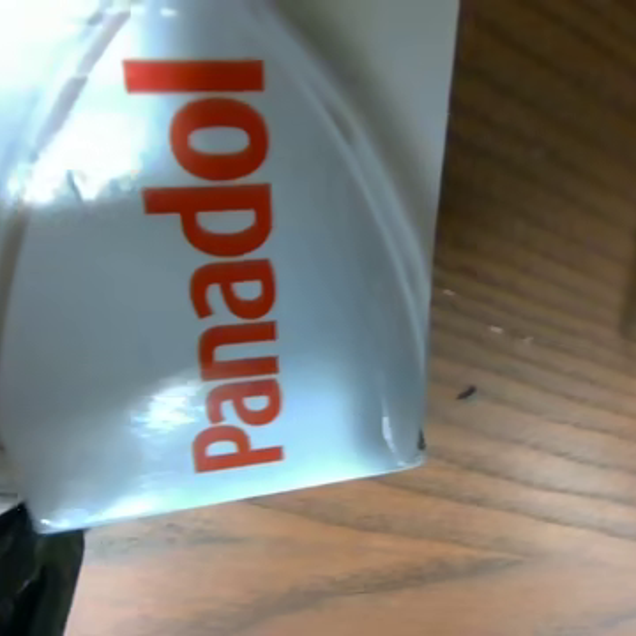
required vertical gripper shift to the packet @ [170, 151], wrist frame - 6 cm up
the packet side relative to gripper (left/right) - Left
